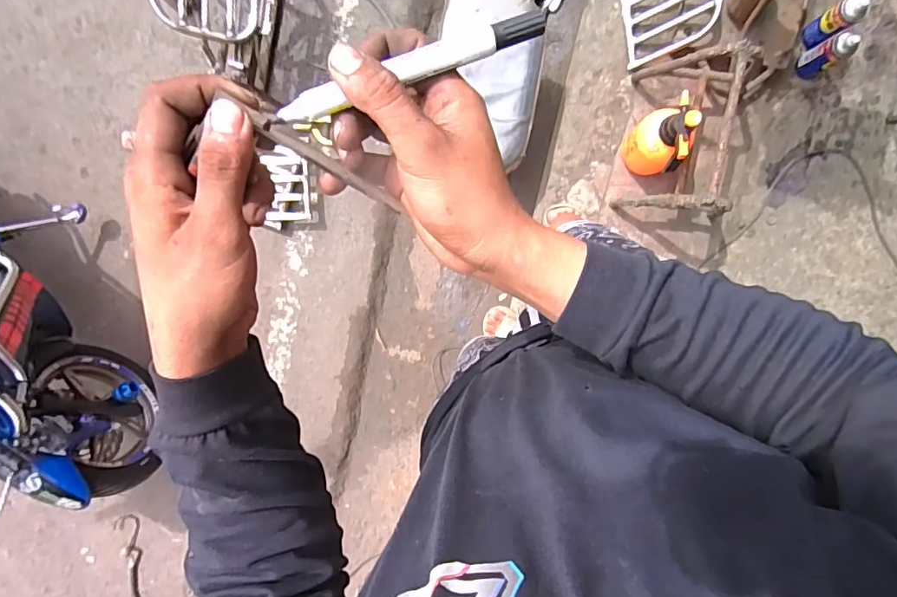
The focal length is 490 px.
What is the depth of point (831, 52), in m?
1.202
